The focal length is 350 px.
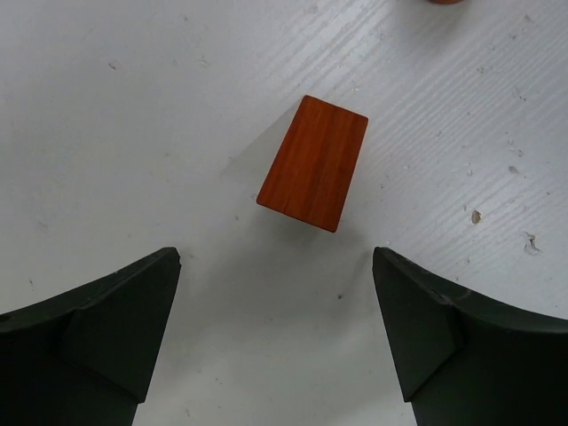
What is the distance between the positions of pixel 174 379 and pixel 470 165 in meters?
0.18

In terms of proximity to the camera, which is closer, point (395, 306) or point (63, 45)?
point (395, 306)

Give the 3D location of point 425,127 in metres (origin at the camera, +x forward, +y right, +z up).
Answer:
(0.144, 0.058, 0.038)

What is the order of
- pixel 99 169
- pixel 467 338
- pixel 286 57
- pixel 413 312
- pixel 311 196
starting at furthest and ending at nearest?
pixel 99 169
pixel 286 57
pixel 311 196
pixel 413 312
pixel 467 338

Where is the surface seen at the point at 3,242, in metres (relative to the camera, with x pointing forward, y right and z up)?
(0.179, -0.148, -0.013)

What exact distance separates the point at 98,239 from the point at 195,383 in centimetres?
9.2

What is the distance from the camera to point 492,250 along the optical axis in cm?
15.3

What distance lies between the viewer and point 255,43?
0.14m

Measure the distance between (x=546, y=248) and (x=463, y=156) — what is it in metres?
0.06

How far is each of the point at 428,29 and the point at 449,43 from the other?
10 mm

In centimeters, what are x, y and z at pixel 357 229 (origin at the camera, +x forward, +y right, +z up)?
(15.7, 3.2, -0.5)

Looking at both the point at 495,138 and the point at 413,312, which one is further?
the point at 495,138

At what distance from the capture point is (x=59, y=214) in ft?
0.56

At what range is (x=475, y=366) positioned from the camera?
0.225 ft

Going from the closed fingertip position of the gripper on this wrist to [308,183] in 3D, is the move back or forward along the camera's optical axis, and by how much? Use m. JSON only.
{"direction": "back", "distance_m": 0.025}

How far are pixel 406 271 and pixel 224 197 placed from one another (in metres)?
0.09

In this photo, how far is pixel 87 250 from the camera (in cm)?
17.5

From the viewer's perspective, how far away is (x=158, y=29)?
5.77 inches

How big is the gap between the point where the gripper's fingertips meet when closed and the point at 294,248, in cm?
1.6

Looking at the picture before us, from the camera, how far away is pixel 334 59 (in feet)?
0.47

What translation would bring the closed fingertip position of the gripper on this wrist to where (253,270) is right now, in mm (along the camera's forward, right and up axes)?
(18, -10, -9)

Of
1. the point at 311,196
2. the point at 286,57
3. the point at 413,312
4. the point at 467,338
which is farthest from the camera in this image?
the point at 286,57

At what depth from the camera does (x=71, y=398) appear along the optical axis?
0.08 metres

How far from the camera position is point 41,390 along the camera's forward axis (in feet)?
0.23

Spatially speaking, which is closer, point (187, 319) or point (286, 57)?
point (286, 57)

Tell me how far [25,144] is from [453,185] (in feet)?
0.65

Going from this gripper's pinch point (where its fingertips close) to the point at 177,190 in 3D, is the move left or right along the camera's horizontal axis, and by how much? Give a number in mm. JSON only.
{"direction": "left", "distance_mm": 45}
